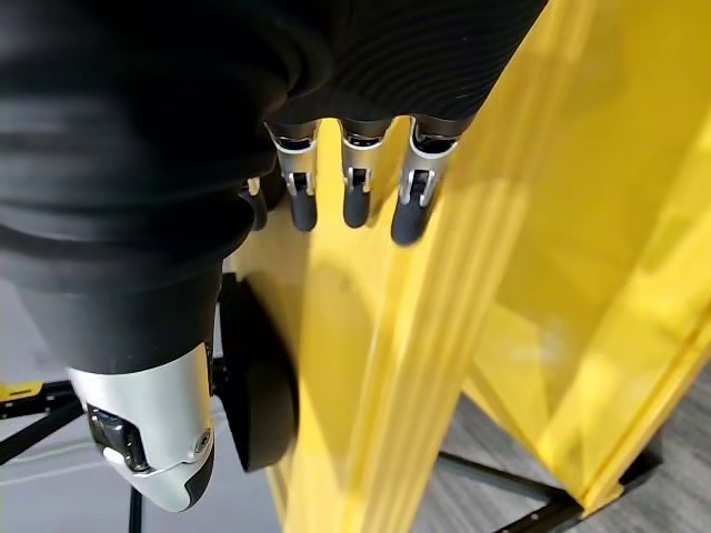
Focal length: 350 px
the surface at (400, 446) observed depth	0.184 metres
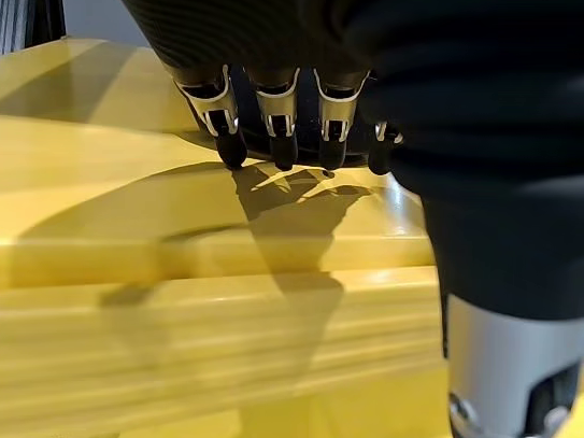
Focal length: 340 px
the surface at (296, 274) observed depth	0.110 metres
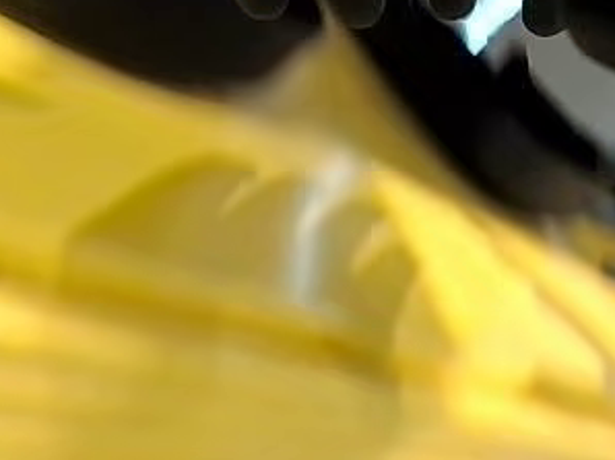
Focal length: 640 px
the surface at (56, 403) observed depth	0.159 metres
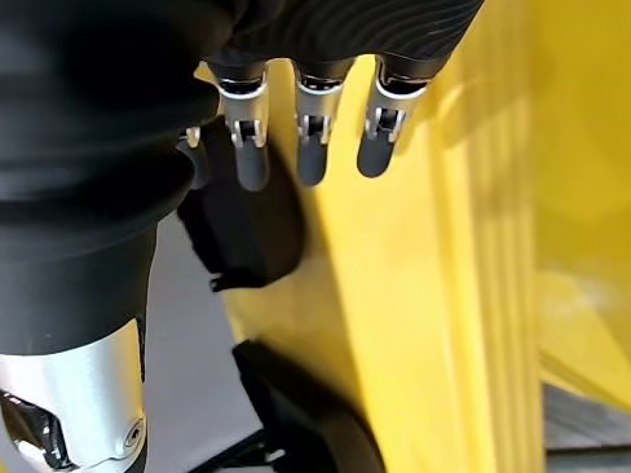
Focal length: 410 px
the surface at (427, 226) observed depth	0.191 metres
